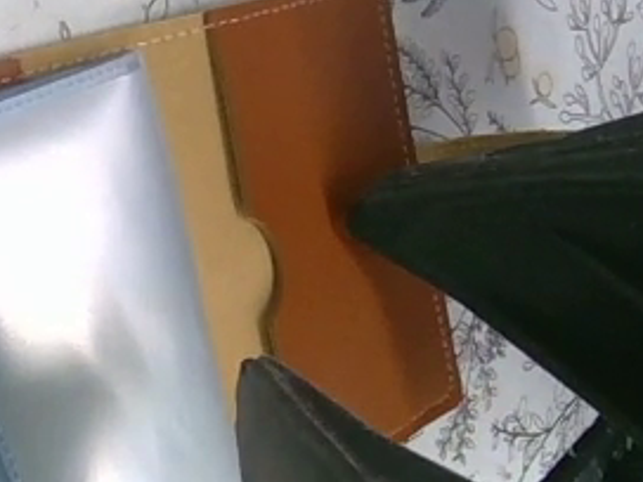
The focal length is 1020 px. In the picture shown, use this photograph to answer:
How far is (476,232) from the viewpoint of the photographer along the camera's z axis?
216 millimetres

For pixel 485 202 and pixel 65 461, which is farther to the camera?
pixel 485 202

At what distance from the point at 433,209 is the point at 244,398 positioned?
77 mm

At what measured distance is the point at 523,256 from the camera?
0.22 metres

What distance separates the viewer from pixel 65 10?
178 mm

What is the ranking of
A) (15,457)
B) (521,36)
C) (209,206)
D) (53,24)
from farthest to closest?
(521,36), (209,206), (53,24), (15,457)

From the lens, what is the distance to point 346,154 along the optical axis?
8.96 inches

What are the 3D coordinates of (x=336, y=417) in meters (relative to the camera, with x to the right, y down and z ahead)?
(0.001, 0.020, 0.121)

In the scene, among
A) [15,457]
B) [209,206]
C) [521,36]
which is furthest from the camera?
[521,36]

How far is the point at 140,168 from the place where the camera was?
0.574 ft

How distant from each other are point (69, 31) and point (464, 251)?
92mm

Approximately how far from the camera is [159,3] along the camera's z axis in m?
0.19

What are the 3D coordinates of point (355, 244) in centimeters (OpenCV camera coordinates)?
(0.6, 0.1, 23.1)

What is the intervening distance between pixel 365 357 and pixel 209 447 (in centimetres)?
5.5

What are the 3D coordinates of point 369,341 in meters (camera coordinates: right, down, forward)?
(0.009, 0.022, 0.236)

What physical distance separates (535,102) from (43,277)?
0.572 ft

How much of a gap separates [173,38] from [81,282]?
5.4cm

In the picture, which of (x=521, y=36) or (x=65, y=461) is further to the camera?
(x=521, y=36)

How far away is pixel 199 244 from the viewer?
0.20 metres

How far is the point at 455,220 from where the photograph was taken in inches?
8.48

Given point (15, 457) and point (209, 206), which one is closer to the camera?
point (15, 457)

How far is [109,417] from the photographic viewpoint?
0.17 metres
